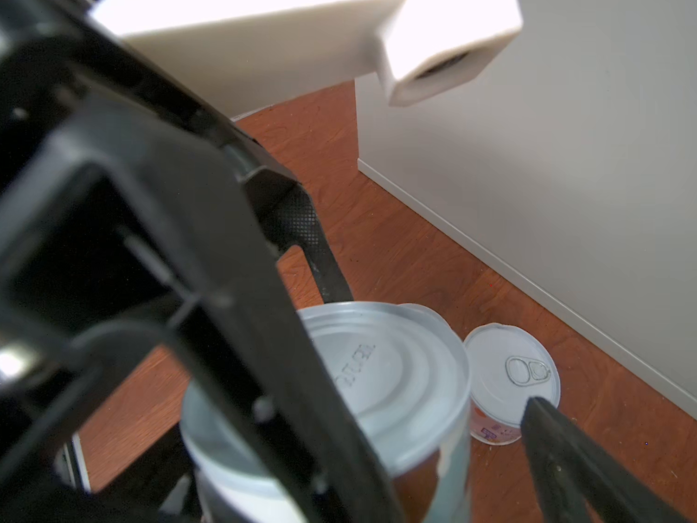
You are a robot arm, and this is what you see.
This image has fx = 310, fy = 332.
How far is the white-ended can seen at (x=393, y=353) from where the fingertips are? 23mm, roughly.
